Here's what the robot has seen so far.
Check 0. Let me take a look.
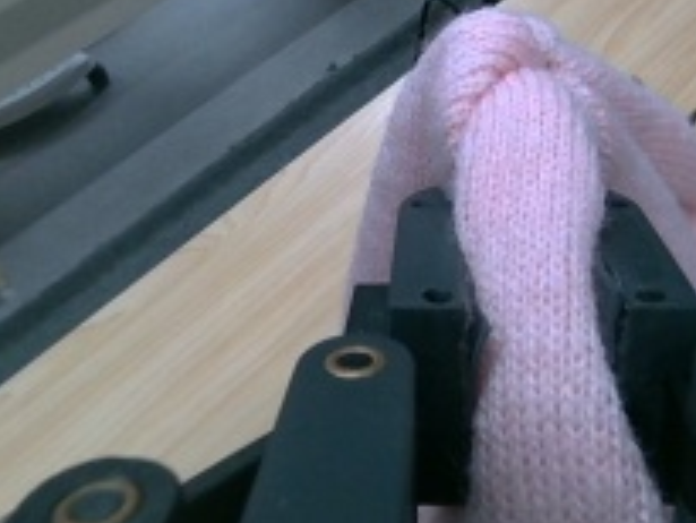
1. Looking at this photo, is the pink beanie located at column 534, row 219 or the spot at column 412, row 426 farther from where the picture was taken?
The pink beanie located at column 534, row 219
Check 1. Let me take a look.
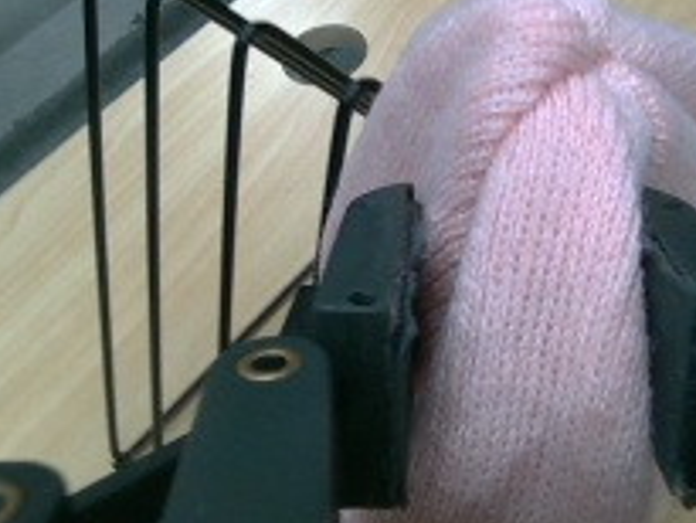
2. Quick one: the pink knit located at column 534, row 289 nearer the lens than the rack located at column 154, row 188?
Yes
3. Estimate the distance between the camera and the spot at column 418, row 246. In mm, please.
92 millimetres
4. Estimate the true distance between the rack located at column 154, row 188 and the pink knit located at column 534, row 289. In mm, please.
145 millimetres
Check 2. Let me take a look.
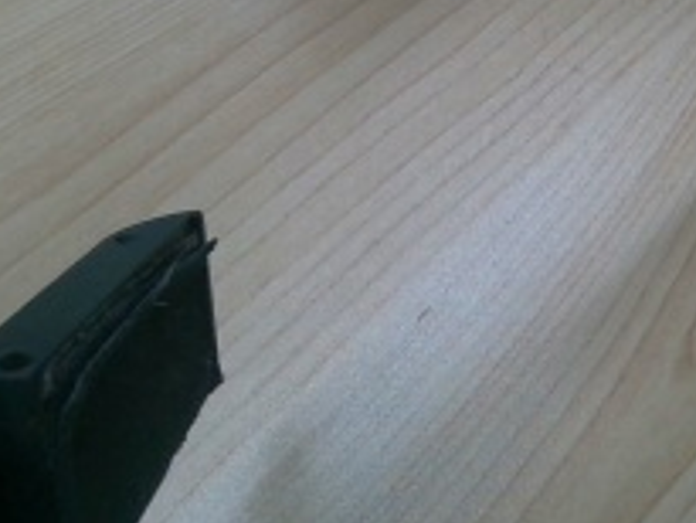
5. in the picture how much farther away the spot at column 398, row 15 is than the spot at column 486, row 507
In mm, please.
52 millimetres
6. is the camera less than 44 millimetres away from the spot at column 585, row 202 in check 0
No
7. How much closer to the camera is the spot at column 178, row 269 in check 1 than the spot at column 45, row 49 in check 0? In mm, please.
1003 millimetres
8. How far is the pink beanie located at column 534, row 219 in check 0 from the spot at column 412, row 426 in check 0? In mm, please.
33 millimetres
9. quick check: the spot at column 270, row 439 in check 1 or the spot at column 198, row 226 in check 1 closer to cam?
The spot at column 270, row 439 in check 1
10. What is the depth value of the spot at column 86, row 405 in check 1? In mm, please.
328 millimetres
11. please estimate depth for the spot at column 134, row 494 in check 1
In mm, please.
70 millimetres
